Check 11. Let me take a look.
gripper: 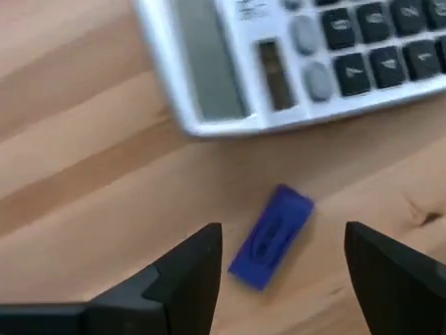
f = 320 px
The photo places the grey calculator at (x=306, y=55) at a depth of 14 cm.
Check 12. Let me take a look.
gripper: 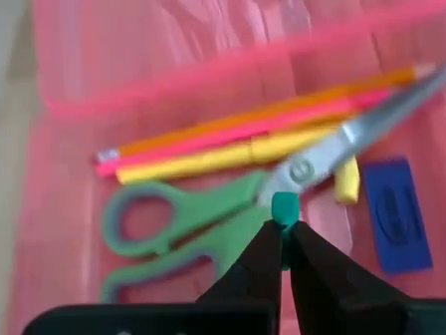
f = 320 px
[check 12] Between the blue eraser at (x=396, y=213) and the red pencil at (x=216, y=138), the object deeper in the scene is the red pencil.
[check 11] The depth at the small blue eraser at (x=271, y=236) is 15 cm.
